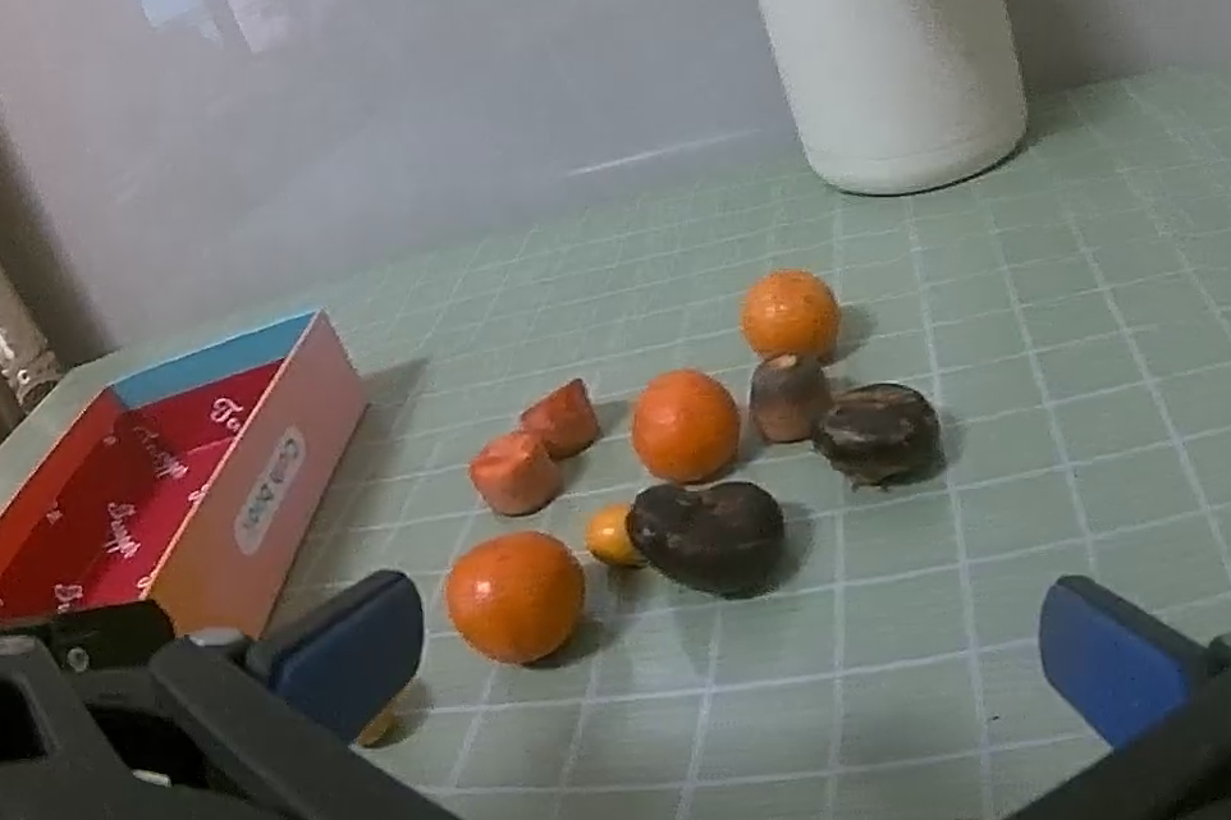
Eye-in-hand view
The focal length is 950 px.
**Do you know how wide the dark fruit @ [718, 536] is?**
1.2 inches

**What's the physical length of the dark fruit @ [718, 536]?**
1.7 inches

